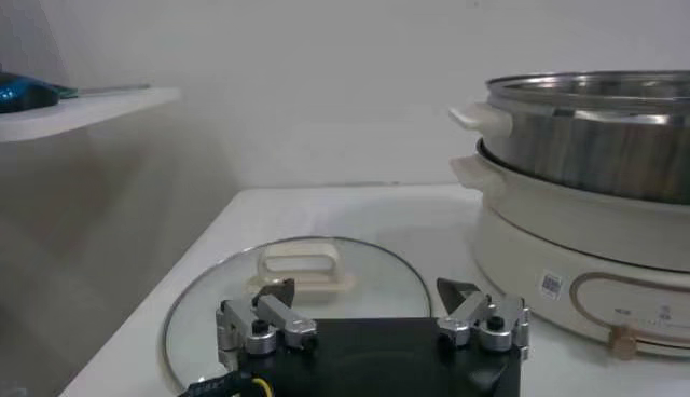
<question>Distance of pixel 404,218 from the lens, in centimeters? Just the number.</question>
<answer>58.3</answer>
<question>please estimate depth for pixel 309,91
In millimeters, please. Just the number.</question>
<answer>665</answer>
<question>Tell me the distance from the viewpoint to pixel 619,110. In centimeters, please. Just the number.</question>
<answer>24.9</answer>
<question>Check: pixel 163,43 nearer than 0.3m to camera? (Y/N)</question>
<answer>N</answer>
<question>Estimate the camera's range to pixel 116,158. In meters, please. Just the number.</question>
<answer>0.721</answer>
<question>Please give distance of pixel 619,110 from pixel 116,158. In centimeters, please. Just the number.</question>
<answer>81.2</answer>
